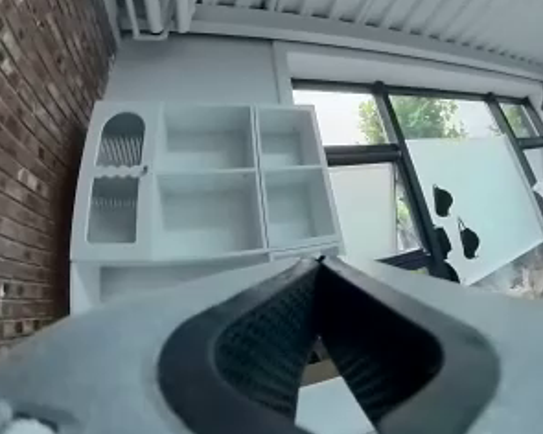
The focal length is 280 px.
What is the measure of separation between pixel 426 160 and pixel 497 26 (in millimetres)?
1643

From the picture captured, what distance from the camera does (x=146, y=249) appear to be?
38.32 inches

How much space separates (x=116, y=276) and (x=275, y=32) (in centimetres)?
169.7

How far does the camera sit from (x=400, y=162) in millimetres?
1964

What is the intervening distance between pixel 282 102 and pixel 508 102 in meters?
3.21

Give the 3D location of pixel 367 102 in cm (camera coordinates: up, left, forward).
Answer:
(96.4, -81.7, 214.2)

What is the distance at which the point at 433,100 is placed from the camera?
7.524 ft

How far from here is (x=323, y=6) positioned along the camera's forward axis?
1.59m

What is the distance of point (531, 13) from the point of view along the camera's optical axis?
4.903ft

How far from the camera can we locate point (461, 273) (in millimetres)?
1897

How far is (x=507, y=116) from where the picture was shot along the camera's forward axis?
8.154 feet

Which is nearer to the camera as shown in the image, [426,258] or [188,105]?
[188,105]

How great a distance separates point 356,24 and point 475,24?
4.193ft

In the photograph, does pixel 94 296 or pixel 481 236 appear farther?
pixel 481 236

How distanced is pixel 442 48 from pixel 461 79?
472 millimetres

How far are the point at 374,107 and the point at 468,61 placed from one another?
1159 millimetres

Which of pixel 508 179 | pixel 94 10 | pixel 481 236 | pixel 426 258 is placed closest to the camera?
pixel 94 10

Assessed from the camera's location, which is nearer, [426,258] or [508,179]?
[426,258]

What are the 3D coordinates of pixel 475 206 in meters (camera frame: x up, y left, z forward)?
(-0.015, -1.743, 2.064)

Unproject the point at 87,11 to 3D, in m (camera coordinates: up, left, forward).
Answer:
(0.863, 0.916, 0.973)

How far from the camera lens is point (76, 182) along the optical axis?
1.18 meters

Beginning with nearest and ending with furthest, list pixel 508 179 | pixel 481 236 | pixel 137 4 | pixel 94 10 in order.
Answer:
1. pixel 94 10
2. pixel 137 4
3. pixel 481 236
4. pixel 508 179

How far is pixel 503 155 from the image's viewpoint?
2294 mm
